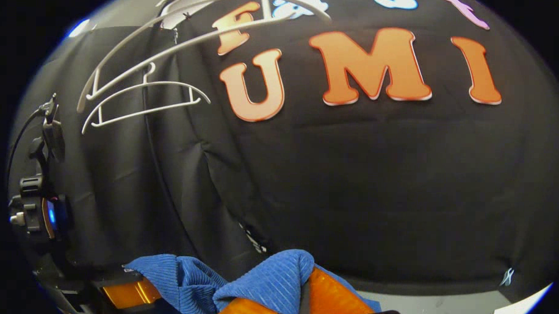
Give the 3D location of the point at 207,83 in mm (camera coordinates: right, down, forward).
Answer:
(-363, -430, 884)

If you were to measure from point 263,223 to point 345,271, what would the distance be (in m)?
0.537

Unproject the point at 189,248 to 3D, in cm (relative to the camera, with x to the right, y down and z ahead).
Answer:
(-44.0, 47.2, 76.1)

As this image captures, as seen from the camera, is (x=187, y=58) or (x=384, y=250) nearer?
(x=384, y=250)

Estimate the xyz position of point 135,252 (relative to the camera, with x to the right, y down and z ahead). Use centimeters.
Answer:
(-67.3, 44.9, 60.0)

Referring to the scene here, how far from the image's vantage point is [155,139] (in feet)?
2.724

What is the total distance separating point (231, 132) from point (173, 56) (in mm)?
741

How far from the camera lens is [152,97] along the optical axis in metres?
0.805

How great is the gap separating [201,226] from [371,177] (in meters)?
0.832

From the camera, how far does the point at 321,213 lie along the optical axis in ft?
2.563

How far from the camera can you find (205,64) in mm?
860

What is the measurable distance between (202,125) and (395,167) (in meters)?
0.915

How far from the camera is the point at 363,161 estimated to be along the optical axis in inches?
24.98

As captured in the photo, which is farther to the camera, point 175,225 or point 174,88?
point 174,88

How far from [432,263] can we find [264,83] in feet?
3.879

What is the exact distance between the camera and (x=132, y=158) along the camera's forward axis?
655 millimetres

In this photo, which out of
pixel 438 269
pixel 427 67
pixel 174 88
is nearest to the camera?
pixel 427 67

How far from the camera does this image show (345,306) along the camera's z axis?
0.215 feet

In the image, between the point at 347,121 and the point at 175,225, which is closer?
the point at 347,121

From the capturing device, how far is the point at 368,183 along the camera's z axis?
2.114ft

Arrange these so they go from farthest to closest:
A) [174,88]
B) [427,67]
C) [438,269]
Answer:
[174,88] → [438,269] → [427,67]

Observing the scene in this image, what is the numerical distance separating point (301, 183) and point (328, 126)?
0.950 ft

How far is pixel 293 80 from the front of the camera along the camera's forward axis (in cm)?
67.7
